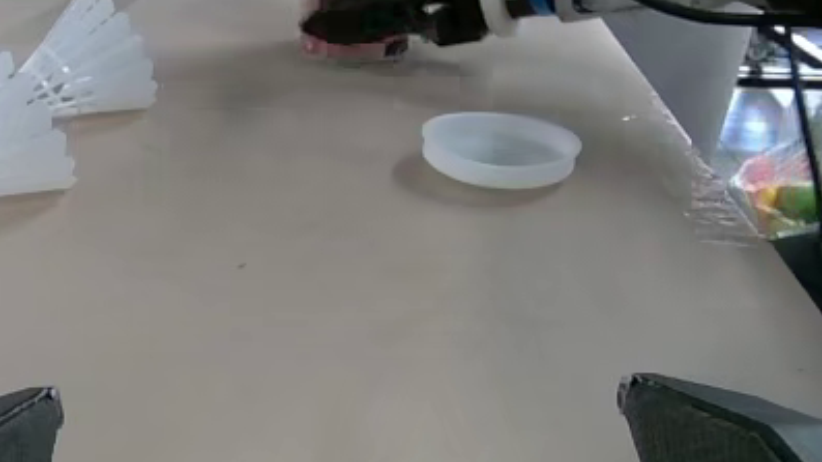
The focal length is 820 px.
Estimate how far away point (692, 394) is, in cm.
8.9
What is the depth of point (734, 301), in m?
0.272
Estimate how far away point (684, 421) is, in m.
0.089
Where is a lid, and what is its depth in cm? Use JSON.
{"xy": [502, 150], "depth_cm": 37.2}
